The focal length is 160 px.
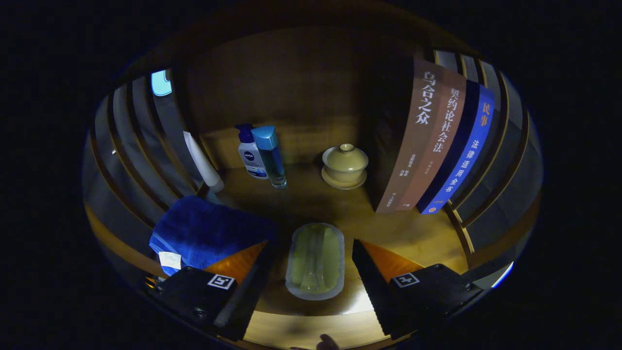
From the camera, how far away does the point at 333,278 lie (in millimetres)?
151

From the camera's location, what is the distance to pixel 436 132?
0.128 meters

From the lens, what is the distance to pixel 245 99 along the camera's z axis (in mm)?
244

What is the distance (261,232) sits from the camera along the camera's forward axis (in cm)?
18.1

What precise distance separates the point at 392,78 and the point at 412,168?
0.427 feet

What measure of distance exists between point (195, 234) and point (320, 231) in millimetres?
175

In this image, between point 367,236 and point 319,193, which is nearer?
point 367,236

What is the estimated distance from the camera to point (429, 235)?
0.200 m

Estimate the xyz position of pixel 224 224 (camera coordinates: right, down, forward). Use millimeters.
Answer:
(-119, 65, 178)

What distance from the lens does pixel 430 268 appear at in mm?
63

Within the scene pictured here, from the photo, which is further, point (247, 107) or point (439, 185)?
point (247, 107)

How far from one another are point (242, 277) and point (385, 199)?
215mm

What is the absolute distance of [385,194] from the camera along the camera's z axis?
0.213 meters

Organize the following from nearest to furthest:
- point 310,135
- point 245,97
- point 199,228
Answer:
point 199,228, point 245,97, point 310,135

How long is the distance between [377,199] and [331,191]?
88mm

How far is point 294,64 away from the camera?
199 millimetres

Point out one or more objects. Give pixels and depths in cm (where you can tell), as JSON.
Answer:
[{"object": "wooden countertop", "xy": [413, 233], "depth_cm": 21.0}, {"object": "clear oval packet", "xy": [315, 261]}, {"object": "white tube", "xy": [203, 163], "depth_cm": 24.9}, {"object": "lidded beige cup", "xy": [345, 166], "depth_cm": 25.6}, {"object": "white pump bottle", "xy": [251, 158], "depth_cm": 28.8}, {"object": "folded blue towel", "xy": [209, 231], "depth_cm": 16.6}]

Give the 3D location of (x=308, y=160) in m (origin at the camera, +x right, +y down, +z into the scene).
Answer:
(-0.014, -0.056, 0.364)
